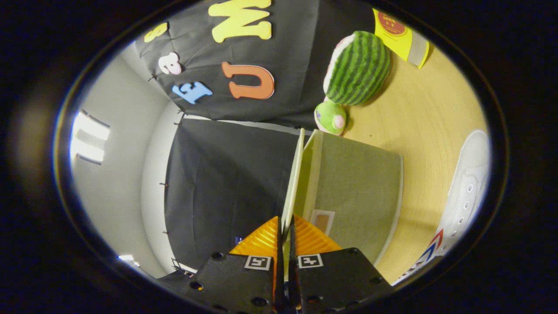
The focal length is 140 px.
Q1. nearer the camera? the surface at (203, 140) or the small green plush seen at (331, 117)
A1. small green plush seen at (331, 117)

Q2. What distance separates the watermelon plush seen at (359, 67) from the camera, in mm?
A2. 199

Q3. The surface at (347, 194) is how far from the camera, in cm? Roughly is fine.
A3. 14

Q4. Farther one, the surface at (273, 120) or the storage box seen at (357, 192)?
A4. surface at (273, 120)

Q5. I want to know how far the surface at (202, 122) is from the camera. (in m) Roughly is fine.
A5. 1.07

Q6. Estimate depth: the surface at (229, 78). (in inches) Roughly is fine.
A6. 23

